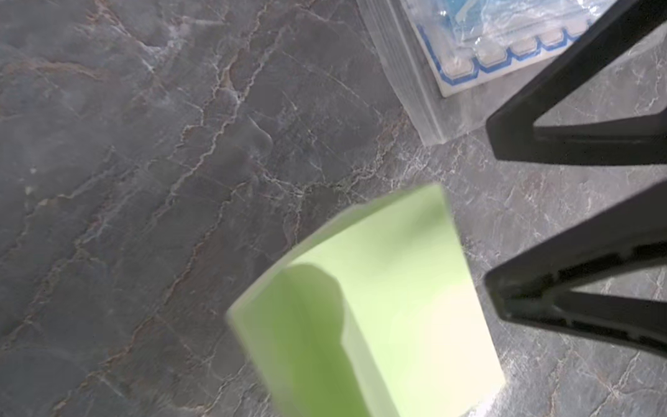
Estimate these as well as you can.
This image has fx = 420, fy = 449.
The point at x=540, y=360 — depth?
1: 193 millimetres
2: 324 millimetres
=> 1
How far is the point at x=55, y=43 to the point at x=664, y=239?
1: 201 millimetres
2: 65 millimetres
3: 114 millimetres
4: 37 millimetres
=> 1
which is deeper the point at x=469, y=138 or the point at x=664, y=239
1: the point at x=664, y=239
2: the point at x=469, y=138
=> 2
